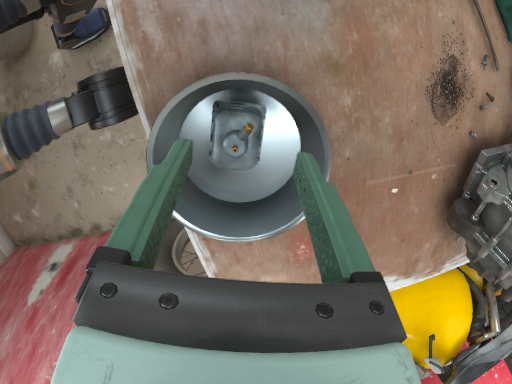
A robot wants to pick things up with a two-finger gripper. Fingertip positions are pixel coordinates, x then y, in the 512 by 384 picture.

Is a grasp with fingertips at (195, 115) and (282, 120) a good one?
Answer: Yes

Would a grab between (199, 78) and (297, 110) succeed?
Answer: No

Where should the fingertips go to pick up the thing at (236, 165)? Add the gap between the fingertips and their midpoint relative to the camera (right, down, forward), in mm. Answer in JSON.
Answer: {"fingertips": [[200, 131], [274, 140]], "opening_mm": 68, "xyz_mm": [-17, -50, 232]}

